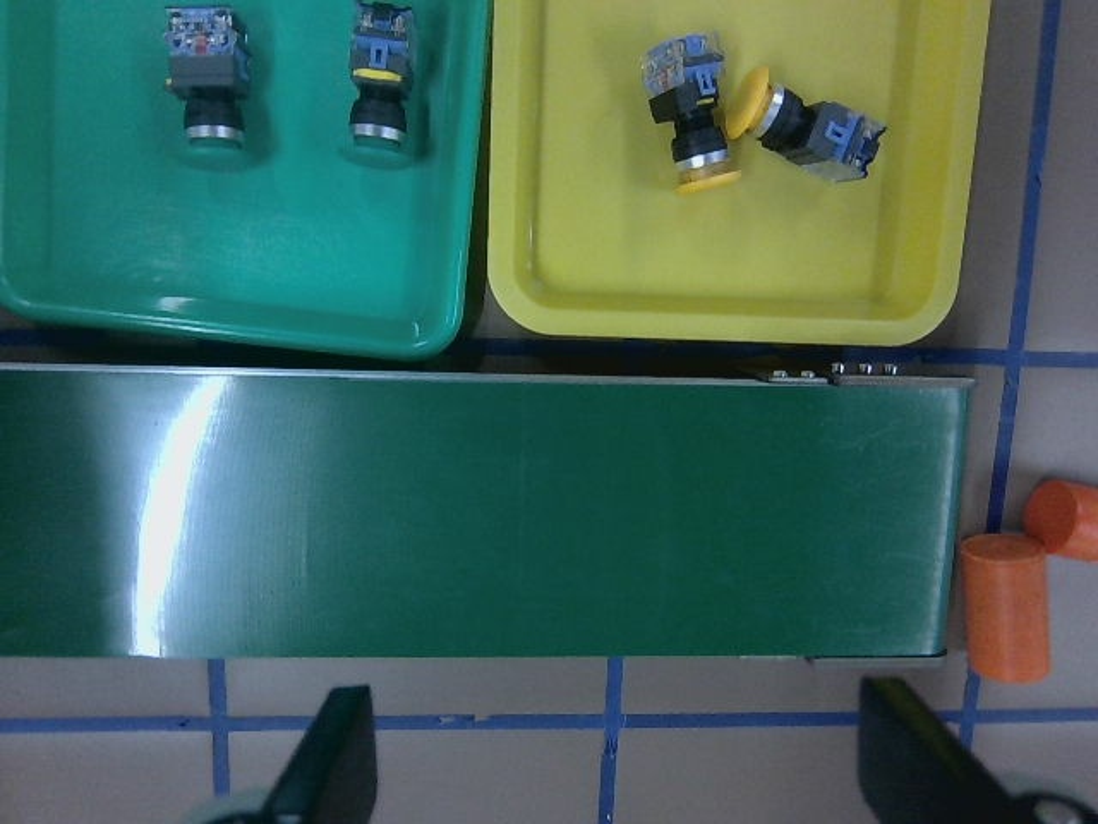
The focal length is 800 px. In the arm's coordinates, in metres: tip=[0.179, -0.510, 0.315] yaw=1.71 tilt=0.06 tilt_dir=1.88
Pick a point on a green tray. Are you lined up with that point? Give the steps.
Green tray: at (302, 241)
Spot straight below the gripper: (547, 476)
Error right in the image ≈ -0.132 m
Error up in the image ≈ 0.127 m
Image right, in the arm's axes = (cos(yaw), sin(yaw)) = (cos(1.71), sin(1.71)) = (-0.139, 0.990)
Image up, in the arm's axes = (-sin(yaw), cos(yaw)) = (-0.990, -0.139)
Move = error right × image right + error up × image up = -0.132 × (-0.139, 0.990) + 0.127 × (-0.990, -0.139) = (-0.107, -0.148) m
New position = tip + move = (0.179, -0.510) + (-0.107, -0.148) = (0.072, -0.658) m
Length of the move = √((-0.107)² + (-0.148)²) = 0.183 m
Lined up (within 0.02 m)? 0.183 ≥ 0.02, so no
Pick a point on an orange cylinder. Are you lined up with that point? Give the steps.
Orange cylinder: at (1004, 575)
Spot straight below the gripper: (547, 476)
Error right in the image ≈ 0.269 m
Error up in the image ≈ -0.075 m
Image right, in the arm's axes = (cos(yaw), sin(yaw)) = (cos(1.71), sin(1.71)) = (-0.139, 0.990)
Image up, in the arm's axes = (-sin(yaw), cos(yaw)) = (-0.990, -0.139)
Move = error right × image right + error up × image up = 0.269 × (-0.139, 0.990) + (-0.075) × (-0.990, -0.139) = (0.037, 0.277) m
New position = tip + move = (0.179, -0.510) + (0.037, 0.277) = (0.216, -0.233) m
Length of the move = √(0.037² + 0.277²) = 0.279 m
Lined up (within 0.02 m)? 0.279 ≥ 0.02, so no
